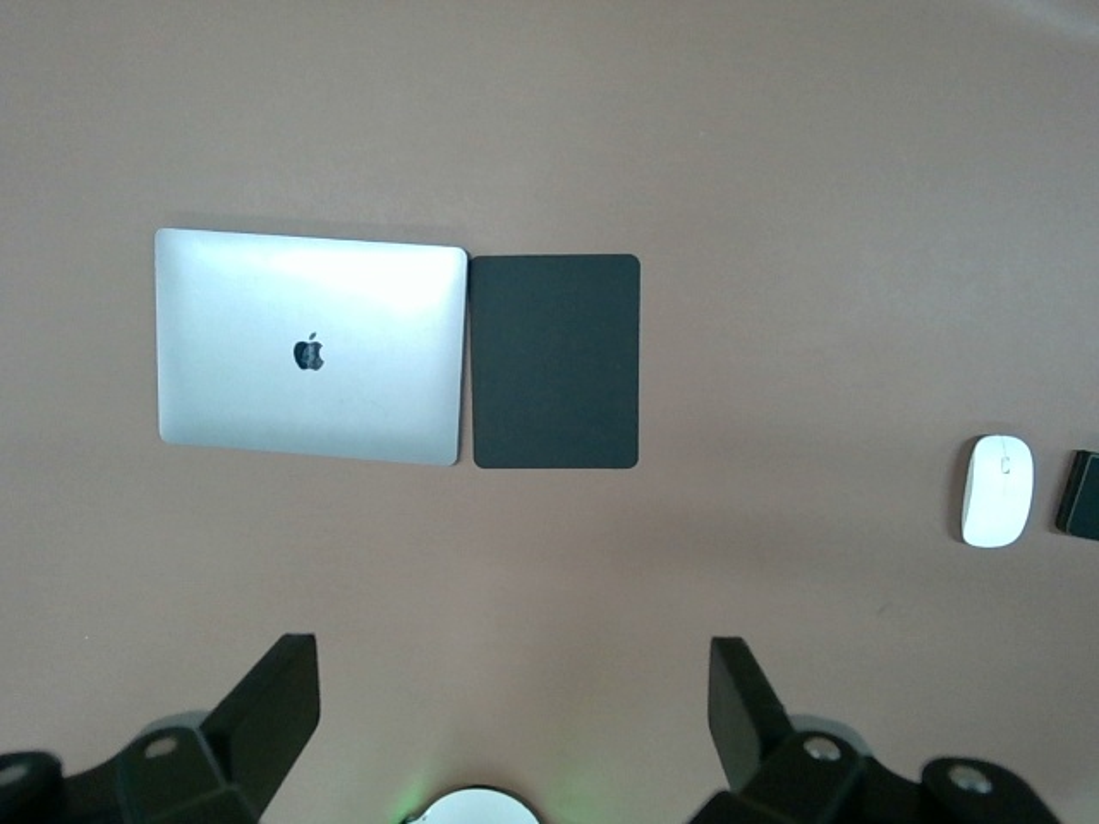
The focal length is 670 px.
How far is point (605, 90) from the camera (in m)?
0.61
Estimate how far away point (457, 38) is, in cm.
61.2
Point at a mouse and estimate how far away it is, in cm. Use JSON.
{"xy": [1001, 462], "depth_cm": 63.4}
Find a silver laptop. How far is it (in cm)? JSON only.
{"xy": [303, 344], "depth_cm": 65.0}
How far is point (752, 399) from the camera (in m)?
0.65
